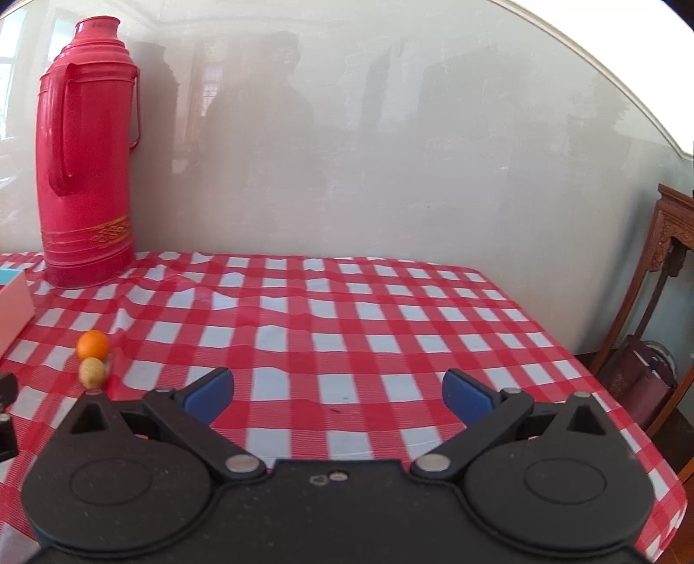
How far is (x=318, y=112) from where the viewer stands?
0.423 m

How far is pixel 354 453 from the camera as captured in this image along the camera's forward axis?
19.9 cm

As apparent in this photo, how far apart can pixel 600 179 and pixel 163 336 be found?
90.1 centimetres

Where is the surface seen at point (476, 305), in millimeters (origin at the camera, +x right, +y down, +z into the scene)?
(196, 14, 435)

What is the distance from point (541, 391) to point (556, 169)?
0.500 meters

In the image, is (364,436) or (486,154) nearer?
(364,436)

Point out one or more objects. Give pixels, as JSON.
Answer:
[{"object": "wooden stand", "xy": [656, 247]}]

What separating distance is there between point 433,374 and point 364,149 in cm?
34.8

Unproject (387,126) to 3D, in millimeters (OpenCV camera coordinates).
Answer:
(75, -262, 448)

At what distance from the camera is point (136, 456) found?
0.051m

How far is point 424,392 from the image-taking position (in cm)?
26.7

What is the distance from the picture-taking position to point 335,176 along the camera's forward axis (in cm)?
47.4

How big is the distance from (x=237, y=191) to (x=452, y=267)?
1.276ft

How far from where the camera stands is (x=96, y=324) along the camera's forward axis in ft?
0.885

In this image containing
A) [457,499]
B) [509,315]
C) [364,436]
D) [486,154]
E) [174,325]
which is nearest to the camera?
[457,499]

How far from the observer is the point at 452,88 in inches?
16.87

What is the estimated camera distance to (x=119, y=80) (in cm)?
25.5

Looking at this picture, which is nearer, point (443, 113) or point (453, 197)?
point (443, 113)
